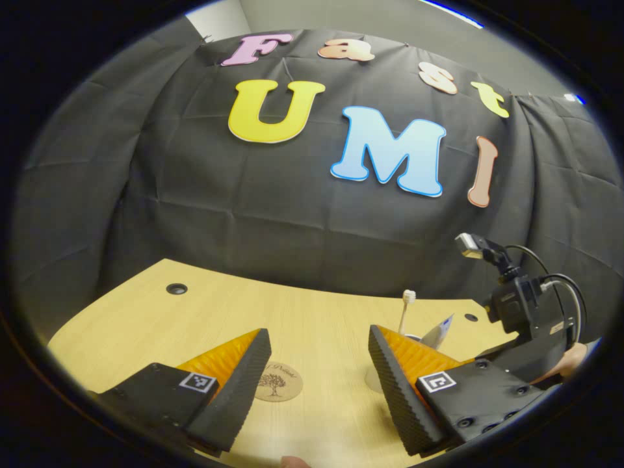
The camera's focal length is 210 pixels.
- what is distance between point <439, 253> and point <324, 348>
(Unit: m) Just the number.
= 0.622
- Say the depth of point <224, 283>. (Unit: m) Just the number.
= 0.573
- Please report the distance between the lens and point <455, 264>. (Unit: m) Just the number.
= 0.724
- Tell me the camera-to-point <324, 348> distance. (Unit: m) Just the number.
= 0.372
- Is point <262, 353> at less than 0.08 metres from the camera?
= no
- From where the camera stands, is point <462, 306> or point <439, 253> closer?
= point <462, 306>
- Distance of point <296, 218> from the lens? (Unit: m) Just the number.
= 0.723
